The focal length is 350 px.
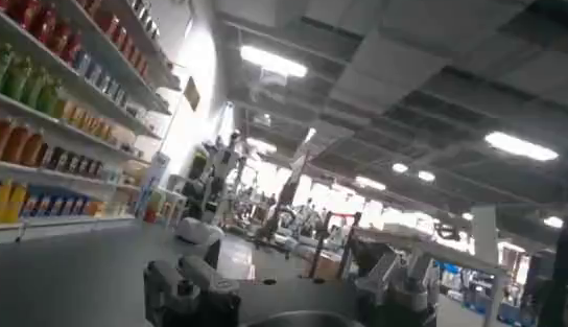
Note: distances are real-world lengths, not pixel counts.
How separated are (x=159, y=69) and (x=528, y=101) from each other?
5.705 m

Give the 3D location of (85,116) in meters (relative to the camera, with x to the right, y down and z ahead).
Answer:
(-1.610, -0.379, 2.730)

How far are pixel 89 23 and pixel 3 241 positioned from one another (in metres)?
1.487

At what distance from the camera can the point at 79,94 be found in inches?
105.01

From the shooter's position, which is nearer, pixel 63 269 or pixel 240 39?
pixel 63 269

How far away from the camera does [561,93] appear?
4807 millimetres

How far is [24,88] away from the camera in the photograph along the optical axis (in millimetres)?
1826

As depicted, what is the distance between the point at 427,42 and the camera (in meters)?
4.567

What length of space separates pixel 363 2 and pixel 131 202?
4.469 metres

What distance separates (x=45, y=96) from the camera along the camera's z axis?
201.0 centimetres

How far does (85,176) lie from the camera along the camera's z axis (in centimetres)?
300.1

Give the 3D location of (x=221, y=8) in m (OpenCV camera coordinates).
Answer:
(-1.218, -3.008, 6.708)

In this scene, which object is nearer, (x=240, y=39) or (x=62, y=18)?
(x=62, y=18)

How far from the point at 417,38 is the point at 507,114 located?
237.5 cm

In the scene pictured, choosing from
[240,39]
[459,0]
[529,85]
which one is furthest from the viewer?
[240,39]

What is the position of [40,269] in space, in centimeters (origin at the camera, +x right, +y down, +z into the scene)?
(-139.0, 60.0, 189.9)

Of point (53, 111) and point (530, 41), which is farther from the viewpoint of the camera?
point (530, 41)

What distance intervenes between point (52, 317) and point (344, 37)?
21.091 ft

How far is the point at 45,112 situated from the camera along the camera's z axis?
6.693ft

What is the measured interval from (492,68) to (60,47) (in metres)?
5.174

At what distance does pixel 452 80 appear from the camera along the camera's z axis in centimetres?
598.5

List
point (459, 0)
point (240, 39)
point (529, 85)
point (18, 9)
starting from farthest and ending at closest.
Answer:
point (240, 39) > point (529, 85) > point (459, 0) > point (18, 9)

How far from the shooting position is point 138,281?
7.690 feet
